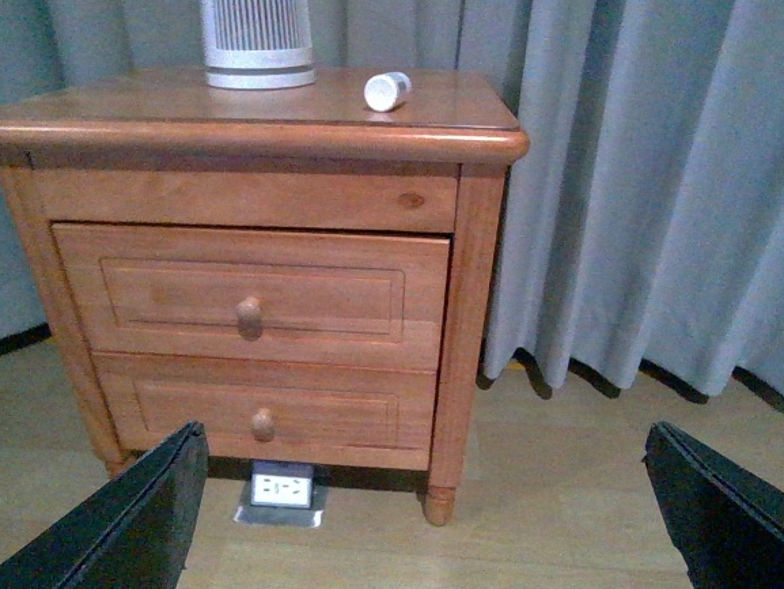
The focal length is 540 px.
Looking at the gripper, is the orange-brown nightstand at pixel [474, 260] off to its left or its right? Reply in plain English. Right, no doubt.
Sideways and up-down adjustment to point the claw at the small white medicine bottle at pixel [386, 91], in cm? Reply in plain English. About 0.3 cm left and 0.7 cm up.
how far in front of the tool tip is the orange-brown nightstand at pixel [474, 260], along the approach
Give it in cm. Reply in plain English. It's 37.5 cm.
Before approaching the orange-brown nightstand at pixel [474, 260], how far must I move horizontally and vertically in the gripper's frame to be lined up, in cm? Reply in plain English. It's 7.7 cm right and 12.8 cm down.
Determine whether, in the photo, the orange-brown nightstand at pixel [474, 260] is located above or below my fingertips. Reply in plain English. In the photo, the orange-brown nightstand at pixel [474, 260] is above the fingertips.
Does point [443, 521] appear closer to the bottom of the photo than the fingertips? Yes.
